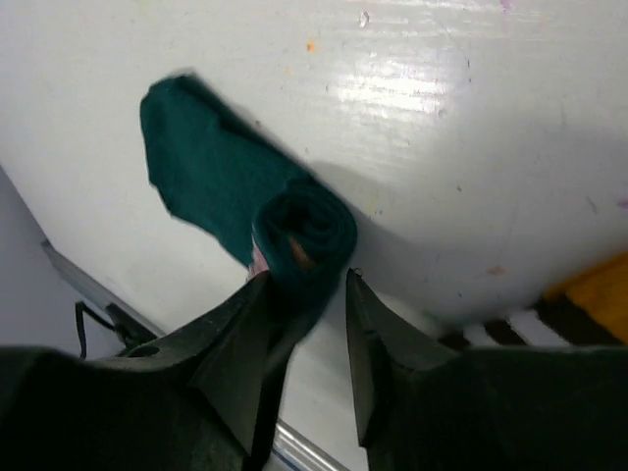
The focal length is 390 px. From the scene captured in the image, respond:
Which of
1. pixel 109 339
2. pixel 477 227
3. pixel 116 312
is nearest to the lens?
pixel 477 227

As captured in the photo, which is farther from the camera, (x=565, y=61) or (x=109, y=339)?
(x=109, y=339)

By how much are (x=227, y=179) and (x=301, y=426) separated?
241 mm

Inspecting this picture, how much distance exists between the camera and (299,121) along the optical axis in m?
0.139

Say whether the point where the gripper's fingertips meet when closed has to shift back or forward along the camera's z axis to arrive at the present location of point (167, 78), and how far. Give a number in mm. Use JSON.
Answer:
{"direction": "forward", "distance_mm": 23}

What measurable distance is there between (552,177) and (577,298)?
0.034m

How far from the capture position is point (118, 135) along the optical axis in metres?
0.235

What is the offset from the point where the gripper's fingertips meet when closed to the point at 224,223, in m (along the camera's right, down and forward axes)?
(-0.044, -0.024, 0.046)

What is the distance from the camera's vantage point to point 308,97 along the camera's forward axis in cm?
13.0

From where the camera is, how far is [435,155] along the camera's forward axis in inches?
4.47

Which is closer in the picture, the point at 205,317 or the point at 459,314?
the point at 205,317

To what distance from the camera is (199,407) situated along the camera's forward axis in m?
0.068

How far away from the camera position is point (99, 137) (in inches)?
10.00

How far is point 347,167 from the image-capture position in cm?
13.7

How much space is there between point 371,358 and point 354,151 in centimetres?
7.6

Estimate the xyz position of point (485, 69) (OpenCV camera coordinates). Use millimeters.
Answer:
(40, -40, 93)

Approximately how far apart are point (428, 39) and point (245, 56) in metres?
0.069

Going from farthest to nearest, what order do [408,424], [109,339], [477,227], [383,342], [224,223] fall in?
1. [109,339]
2. [224,223]
3. [477,227]
4. [383,342]
5. [408,424]

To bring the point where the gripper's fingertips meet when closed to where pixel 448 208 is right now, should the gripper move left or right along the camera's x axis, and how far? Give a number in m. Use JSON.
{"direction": "right", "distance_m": 0.045}

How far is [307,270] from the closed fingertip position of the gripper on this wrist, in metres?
0.009

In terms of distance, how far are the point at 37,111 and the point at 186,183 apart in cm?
19.6

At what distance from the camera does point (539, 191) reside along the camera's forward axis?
0.101m

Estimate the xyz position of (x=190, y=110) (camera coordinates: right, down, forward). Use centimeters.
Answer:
(-5.6, -5.3, 16.5)

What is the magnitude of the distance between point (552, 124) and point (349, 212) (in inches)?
2.91

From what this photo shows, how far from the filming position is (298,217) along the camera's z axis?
0.147 metres

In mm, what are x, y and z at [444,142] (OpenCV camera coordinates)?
(35, -26, 110)
